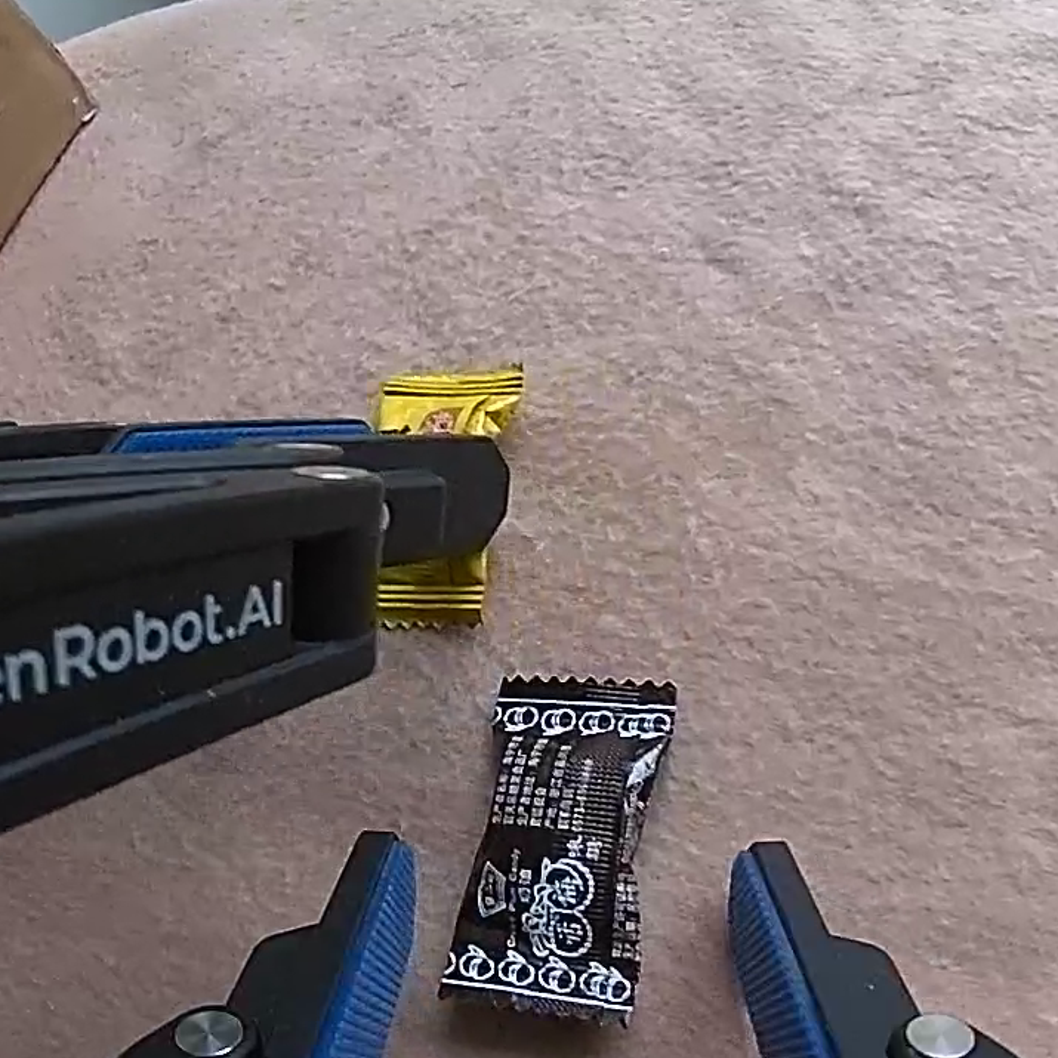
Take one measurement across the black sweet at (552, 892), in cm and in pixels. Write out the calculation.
Real span ≈ 5.6 cm
Edge pixels: (536, 1012), (582, 680)
Apparent span = √((582 − 536)² + (1012 − 680)²) = 335 px
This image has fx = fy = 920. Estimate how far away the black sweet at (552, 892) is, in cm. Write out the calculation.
Depth = focal length × real span / apparent span = 920 × 5.6 / 335 = 15.4 cm
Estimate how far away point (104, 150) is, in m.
0.262
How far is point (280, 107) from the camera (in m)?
0.242
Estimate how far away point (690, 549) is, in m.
0.169
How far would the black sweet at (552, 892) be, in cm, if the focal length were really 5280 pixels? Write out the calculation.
Depth = focal length × real span / apparent span = 5280 × 5.6 / 335 = 88.3 cm
